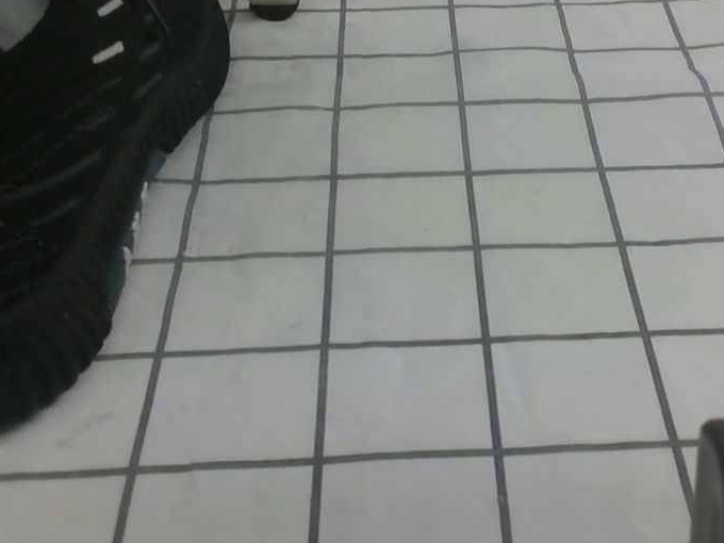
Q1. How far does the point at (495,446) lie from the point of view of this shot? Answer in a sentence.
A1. The camera is 29.0cm from the point at (495,446).

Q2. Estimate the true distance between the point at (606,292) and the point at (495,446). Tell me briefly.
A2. Roughly 7.8cm.

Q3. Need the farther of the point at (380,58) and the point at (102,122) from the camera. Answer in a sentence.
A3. The point at (380,58) is the more distant one.

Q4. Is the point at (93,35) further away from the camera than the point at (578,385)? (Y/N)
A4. Y

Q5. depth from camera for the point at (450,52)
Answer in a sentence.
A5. It's 45.8cm away.

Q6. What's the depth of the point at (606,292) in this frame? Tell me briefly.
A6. Roughly 33.3cm from the viewpoint.

